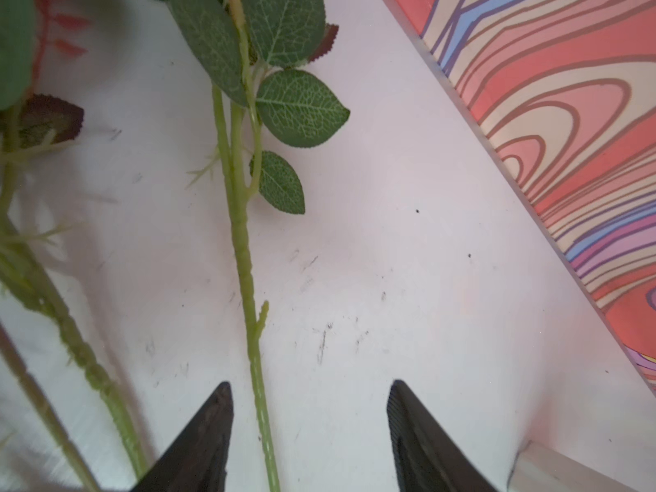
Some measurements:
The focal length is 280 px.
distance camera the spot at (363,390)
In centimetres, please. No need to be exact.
The distance from the camera to the spot at (363,390) is 17 cm.

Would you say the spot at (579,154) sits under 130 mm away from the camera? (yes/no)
no

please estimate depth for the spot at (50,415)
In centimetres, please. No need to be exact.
Looking through the camera, the spot at (50,415) is about 9 cm away.

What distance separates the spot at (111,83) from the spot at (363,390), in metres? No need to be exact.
A straight line from the spot at (111,83) to the spot at (363,390) would be 0.20 m long.

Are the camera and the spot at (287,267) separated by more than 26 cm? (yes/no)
no

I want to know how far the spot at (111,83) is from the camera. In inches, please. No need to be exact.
The z-distance from the camera to the spot at (111,83) is 4 in.

